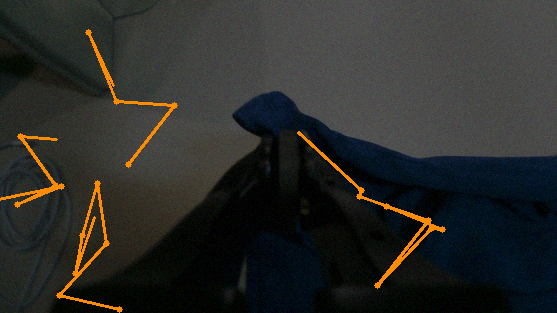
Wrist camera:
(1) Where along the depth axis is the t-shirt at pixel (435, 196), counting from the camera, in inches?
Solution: 6.8 inches
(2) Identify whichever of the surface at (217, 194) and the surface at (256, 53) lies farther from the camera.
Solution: the surface at (256, 53)
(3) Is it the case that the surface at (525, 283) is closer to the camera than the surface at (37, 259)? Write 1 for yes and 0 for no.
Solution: 1
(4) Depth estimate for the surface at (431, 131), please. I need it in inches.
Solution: 7.7 inches
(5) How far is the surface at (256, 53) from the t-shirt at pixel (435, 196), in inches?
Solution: 8.0 inches
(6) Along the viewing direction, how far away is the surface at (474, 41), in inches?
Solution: 8.1 inches
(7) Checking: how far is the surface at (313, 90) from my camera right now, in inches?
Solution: 8.7 inches
